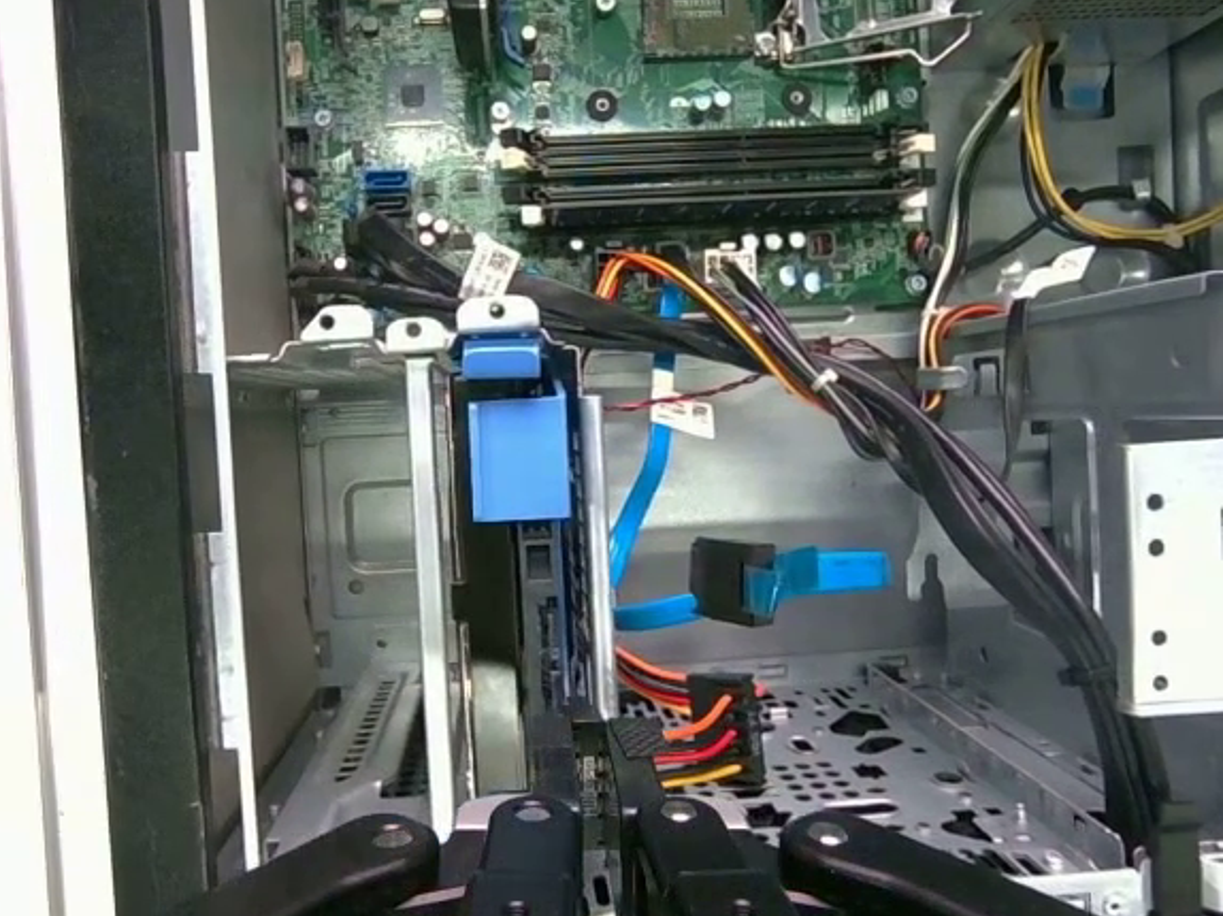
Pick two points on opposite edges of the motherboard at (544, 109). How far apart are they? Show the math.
True span ≈ 24.3 cm
Edges: (284, 109), (923, 109)
Apparent span = 923 - 284 = 639 px
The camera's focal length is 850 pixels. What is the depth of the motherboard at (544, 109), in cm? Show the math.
Depth = focal length · true span / apparent span = 850 · 24.3 / 639 = 32.3 cm
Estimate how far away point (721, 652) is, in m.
0.346
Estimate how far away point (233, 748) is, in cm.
17.2
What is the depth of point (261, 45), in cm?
29.2
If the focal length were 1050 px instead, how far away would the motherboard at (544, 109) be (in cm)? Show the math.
Depth = focal length · true span / apparent span = 1050 · 24.3 / 639 = 39.9 cm
